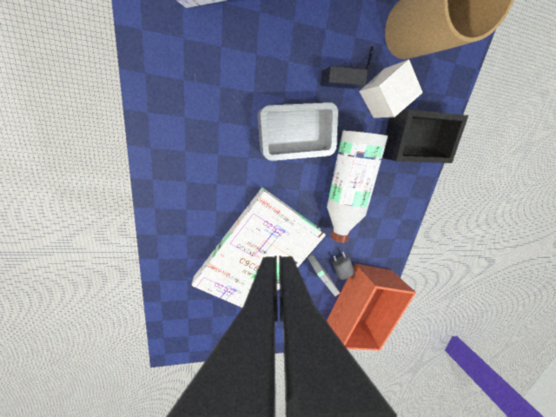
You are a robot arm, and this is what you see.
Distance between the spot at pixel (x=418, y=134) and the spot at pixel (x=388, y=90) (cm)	12.3
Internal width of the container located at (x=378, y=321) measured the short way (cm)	9.2
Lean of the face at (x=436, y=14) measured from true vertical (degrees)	3
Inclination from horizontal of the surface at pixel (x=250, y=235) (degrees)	0
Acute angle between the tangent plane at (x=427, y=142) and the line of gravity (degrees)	90
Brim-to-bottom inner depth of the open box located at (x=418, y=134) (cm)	3.2
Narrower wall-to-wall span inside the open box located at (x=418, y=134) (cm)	5.8
